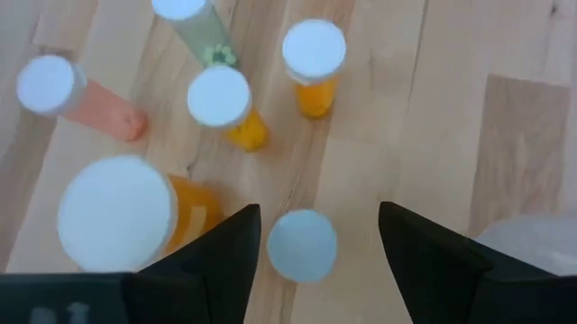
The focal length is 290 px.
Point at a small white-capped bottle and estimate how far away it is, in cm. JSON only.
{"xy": [313, 43], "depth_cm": 12.0}
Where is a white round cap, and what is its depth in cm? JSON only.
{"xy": [119, 207], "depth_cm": 11.0}
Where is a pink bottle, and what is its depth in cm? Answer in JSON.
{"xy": [57, 93], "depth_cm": 12.5}
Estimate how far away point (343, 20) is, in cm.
18.8
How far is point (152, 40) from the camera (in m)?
0.195
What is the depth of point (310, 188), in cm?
17.2
